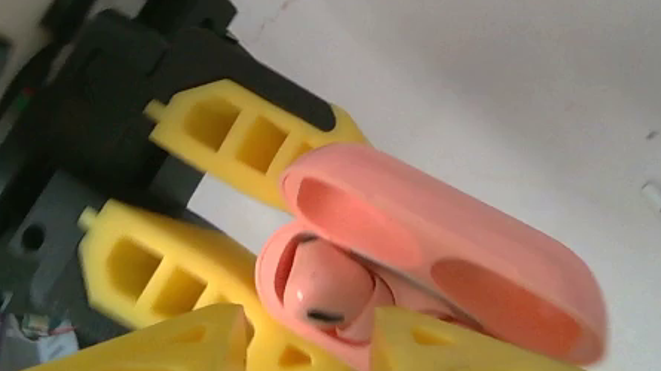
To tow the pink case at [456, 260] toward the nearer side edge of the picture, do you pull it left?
No.
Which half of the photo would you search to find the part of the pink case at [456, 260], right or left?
Right.
